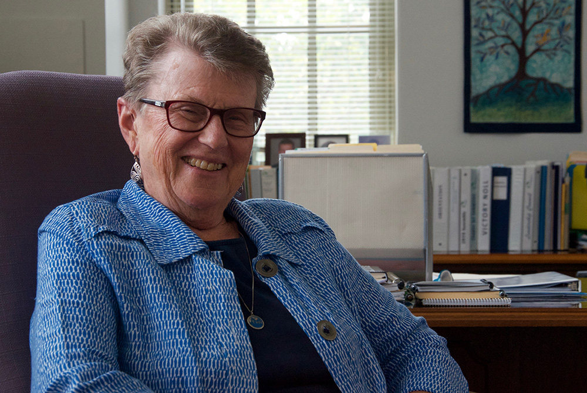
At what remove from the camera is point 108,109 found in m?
1.13

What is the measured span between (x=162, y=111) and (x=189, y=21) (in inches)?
6.6

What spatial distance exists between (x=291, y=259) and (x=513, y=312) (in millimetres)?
555

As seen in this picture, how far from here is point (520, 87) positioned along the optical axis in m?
2.86

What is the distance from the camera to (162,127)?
36.3 inches

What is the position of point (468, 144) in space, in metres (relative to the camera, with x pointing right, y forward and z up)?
(0.92, 2.89, 0.28)

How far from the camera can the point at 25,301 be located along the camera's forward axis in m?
0.95

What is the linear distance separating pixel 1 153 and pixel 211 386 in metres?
0.57

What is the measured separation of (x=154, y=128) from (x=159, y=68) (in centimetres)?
10

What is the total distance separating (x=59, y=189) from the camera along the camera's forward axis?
1.03 meters

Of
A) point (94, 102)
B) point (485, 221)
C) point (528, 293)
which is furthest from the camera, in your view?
point (485, 221)

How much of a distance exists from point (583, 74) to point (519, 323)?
2148 mm

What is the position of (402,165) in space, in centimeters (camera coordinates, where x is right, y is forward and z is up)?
(30, 150, 9)

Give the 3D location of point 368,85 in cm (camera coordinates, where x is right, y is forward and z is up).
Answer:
(43, 316, 64)

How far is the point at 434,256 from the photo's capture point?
7.91 feet

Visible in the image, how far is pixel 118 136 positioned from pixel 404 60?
208 centimetres

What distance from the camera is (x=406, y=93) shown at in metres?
2.89

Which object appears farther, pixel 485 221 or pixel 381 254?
pixel 485 221

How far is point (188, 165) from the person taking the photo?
94cm

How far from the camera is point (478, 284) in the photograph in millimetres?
1330

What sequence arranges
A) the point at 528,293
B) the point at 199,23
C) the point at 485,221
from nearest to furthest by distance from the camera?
the point at 199,23
the point at 528,293
the point at 485,221

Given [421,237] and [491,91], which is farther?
[491,91]

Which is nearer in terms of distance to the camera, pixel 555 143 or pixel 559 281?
pixel 559 281
